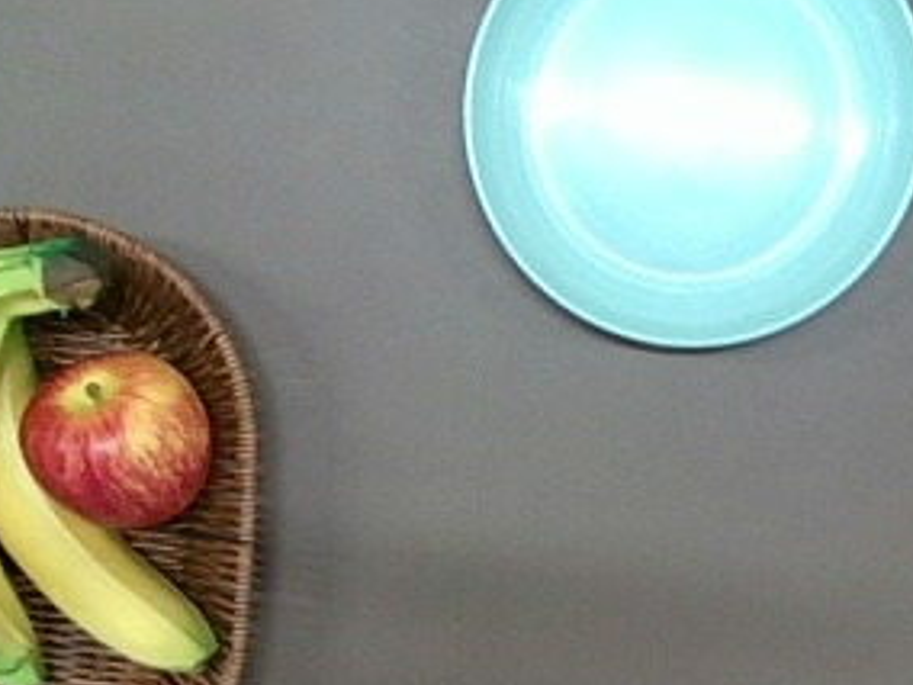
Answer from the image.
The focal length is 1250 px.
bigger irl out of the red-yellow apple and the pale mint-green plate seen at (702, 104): the pale mint-green plate
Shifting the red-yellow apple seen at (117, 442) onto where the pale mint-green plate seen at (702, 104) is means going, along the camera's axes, 0.245 m right, 0.149 m up and 0.036 m forward.
